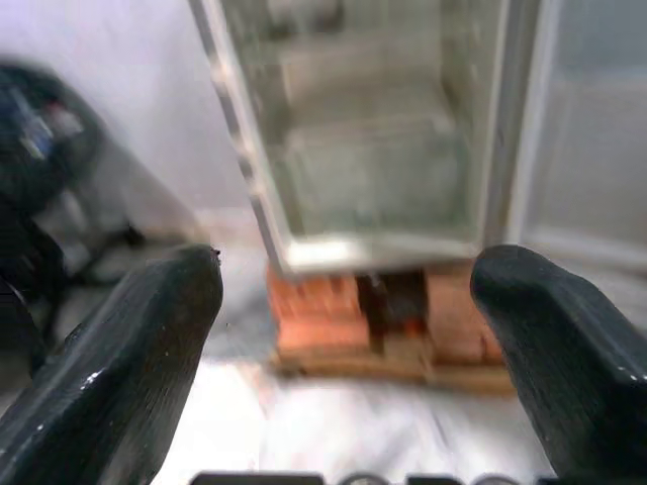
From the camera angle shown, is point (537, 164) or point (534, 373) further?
point (537, 164)

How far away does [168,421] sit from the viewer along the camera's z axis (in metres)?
0.074

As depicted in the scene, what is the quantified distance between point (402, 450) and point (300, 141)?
624mm

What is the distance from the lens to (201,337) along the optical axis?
0.299ft

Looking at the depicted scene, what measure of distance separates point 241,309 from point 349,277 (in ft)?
1.233

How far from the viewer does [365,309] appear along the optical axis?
0.978 m

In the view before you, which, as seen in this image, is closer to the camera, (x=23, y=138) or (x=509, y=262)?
(x=509, y=262)

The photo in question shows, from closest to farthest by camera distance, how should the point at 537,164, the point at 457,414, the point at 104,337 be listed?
the point at 104,337, the point at 537,164, the point at 457,414

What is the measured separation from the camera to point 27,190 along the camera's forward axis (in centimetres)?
85.1

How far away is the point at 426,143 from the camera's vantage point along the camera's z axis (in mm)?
792

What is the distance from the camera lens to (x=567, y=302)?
70 mm

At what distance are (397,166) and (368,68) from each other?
0.266 meters

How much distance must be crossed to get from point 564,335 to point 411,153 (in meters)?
0.770

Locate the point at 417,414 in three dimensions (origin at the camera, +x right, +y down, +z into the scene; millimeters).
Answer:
(183, 349, 836)

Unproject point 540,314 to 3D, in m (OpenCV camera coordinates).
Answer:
(0.039, 0.013, 0.075)

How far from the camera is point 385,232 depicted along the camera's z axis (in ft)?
2.974

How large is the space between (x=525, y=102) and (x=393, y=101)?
30.6cm

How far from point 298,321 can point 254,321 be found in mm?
165

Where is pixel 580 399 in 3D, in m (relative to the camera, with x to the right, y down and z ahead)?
(0.041, 0.025, 0.066)

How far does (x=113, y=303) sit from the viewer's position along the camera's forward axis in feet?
0.227

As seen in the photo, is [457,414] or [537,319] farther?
[457,414]

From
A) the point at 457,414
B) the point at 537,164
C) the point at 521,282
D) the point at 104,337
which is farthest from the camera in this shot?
the point at 457,414

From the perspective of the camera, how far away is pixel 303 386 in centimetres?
91.8
